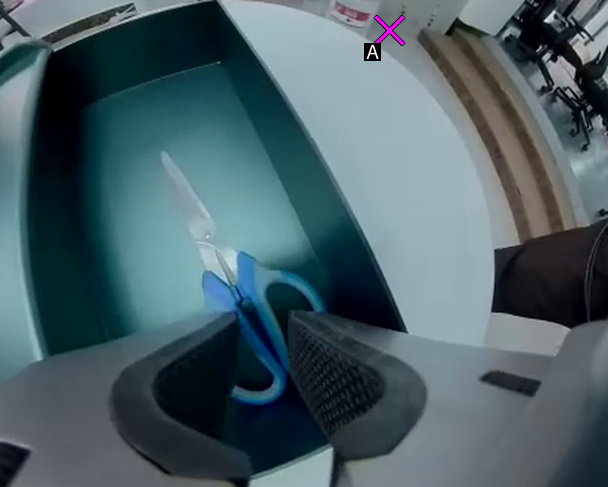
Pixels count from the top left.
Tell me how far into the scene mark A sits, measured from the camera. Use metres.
1.2

